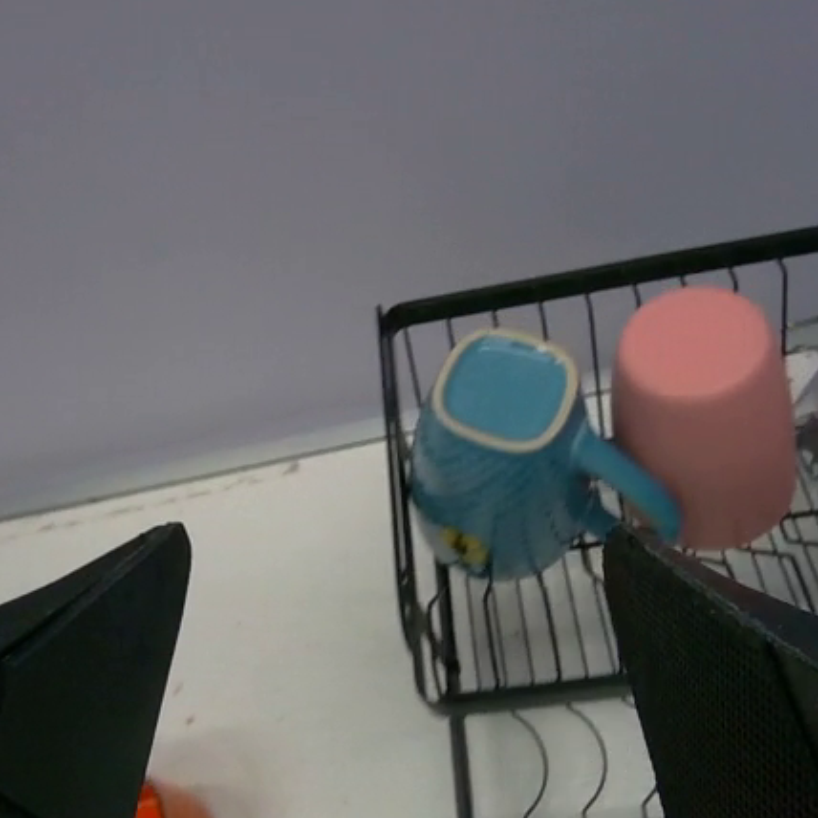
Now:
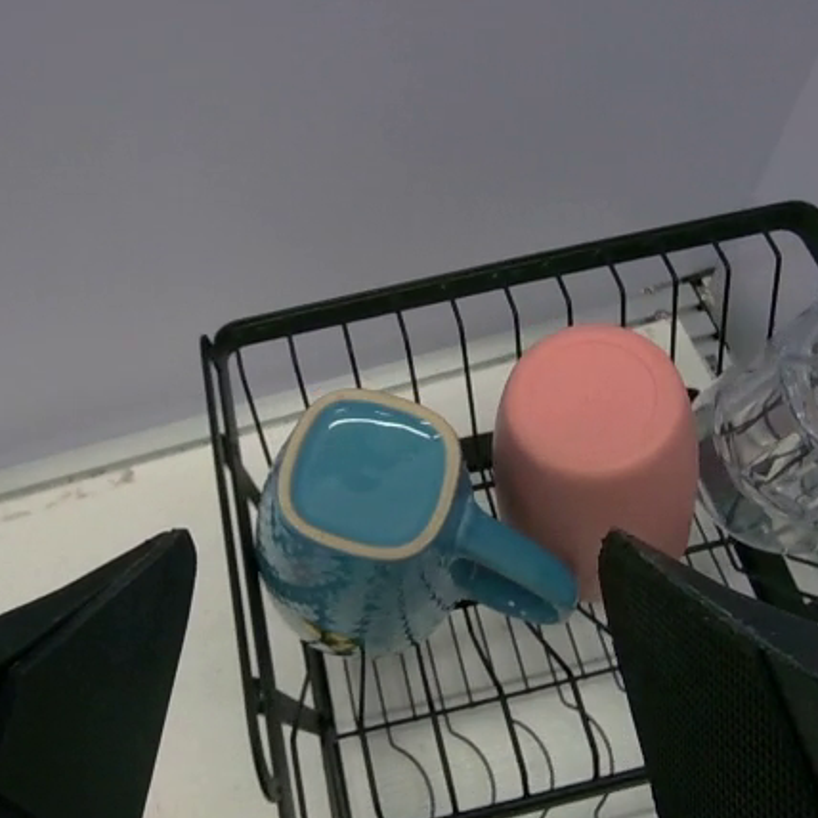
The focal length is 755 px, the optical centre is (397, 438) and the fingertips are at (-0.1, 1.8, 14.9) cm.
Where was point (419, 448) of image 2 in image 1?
[545, 372]
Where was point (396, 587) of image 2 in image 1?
[520, 491]
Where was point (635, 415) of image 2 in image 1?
[728, 347]
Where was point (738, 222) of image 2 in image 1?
out of view
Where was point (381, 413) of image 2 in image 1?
[517, 346]
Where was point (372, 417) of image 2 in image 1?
[510, 348]
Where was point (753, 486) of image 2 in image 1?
out of view
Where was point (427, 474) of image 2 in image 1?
[550, 391]
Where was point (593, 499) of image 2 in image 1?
[691, 425]
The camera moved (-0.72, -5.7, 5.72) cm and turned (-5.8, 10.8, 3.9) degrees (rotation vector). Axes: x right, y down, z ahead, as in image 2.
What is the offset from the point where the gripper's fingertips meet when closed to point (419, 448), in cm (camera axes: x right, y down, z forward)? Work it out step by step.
Same point in image 1: (545, 372)
Lens distortion: small
Corrected for the turn = (545, 372) rotated by (5.8, -10.8, -3.9) degrees = (395, 291)
Parallax in y = 291 - 448 = -157 px
Pixels from centre = 291 - 438 = -147 px
Depth = (focal length * move down - pixels from centre * move ahead) / parallax = (755 * (-5.7) - (-147) * 5.72) / (-157) = (-4303.5 - (-840.84)) / (-157) = -3462.66 / (-157) = 22.1 cm
Right of the camera = (x - centre x) * depth / focal length = (419 - 397) * 22.1 / 755 = 0.6 cm
Down from the camera = (y - centre y) * depth / focal length = (448 - 438) * 22.1 / 755 = 0.3 cm
Offset = (right, down, depth) - fingertips = (0.6, 0.3, 22.1) - (-0.1, 1.8, 14.9) = (0.7, -1.5, 7.2) cm
Between the fingers? no
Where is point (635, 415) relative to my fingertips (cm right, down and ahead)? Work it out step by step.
Same point in image 1: (728, 347)
Lens distortion: small
Corrected for the turn = (728, 347) rotated by (5.8, -10.8, -3.9) degrees = (565, 259)
Parallax in y = 259 - 415 = -156 px
Pixels from centre = 259 - 438 = -179 px
Depth = (focal length * move down - pixels from centre * move ahead) / parallax = (755 * (-5.7) - (-179) * 5.72) / (-156) = (-4303.5 - (-1023.88)) / (-156) = -3279.62 / (-156) = 21.0 cm
Right of the camera = (x - centre x) * depth / focal length = (635 - 397) * 21.0 / 755 = 6.6 cm
Down from the camera = (y - centre y) * depth / focal length = (415 - 438) * 21.0 / 755 = -0.6 cm
Offset = (right, down, depth) - fingertips = (6.6, -0.6, 21.0) - (-0.1, 1.8, 14.9) = (6.7, -2.4, 6.1) cm
Between the fingers? no
